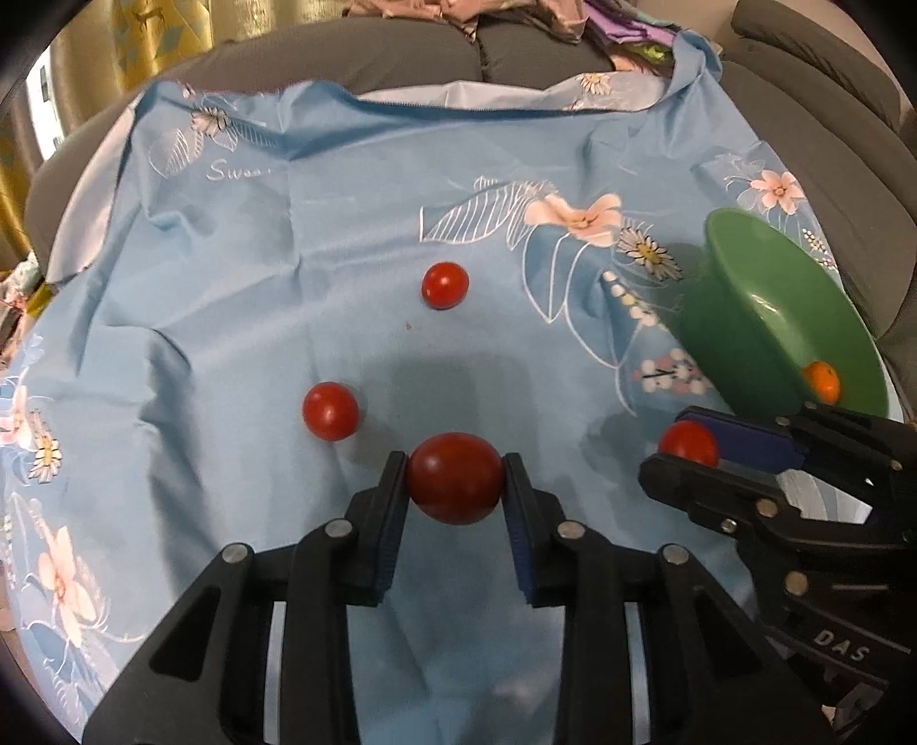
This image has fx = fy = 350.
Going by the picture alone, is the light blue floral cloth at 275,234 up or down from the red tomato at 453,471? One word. up
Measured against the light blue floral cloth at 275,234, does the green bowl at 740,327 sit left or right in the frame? right
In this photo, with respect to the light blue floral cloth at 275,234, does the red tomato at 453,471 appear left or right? right
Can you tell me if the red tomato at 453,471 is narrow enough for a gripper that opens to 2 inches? yep
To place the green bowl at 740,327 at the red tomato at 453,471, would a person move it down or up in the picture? down
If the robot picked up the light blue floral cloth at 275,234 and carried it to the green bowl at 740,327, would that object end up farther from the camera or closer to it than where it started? closer
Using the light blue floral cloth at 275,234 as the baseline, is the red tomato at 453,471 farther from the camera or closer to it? closer
